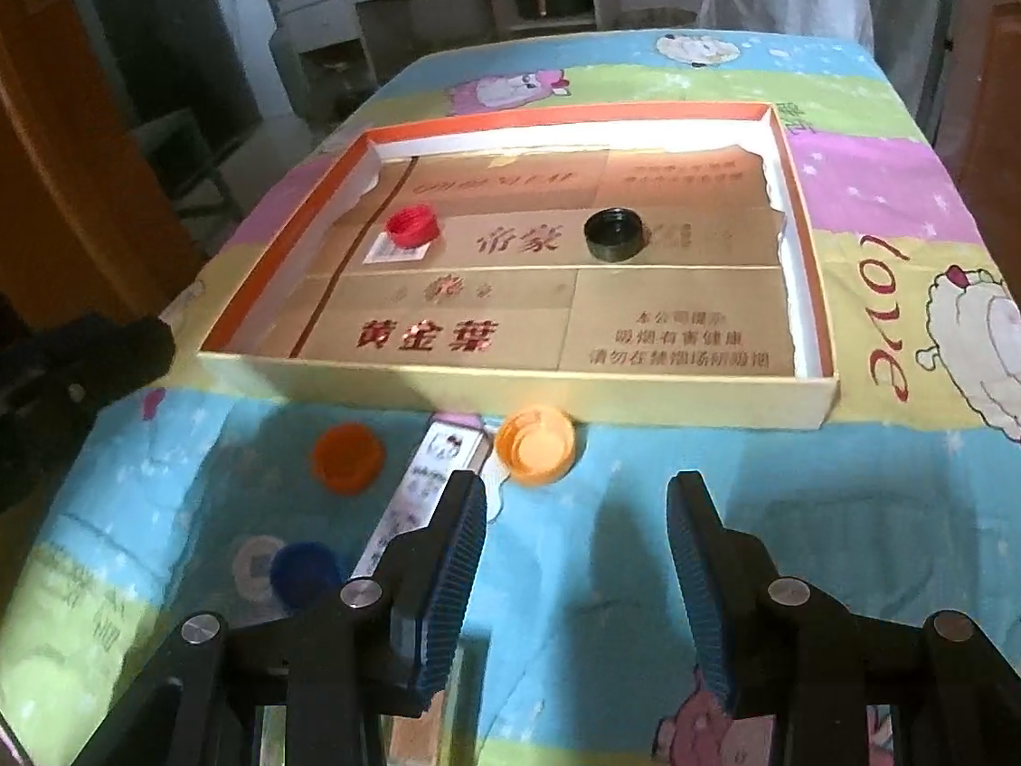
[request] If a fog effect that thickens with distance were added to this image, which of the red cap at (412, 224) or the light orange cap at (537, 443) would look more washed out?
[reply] the red cap
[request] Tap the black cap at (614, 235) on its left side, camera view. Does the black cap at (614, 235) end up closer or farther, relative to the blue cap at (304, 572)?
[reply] farther
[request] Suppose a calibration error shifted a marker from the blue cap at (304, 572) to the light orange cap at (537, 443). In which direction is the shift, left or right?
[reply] right
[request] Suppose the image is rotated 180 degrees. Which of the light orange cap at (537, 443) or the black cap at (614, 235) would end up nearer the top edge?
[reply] the light orange cap
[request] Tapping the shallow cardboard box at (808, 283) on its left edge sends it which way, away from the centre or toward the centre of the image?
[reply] away from the centre
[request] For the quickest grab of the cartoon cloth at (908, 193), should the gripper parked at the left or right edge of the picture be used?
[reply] right
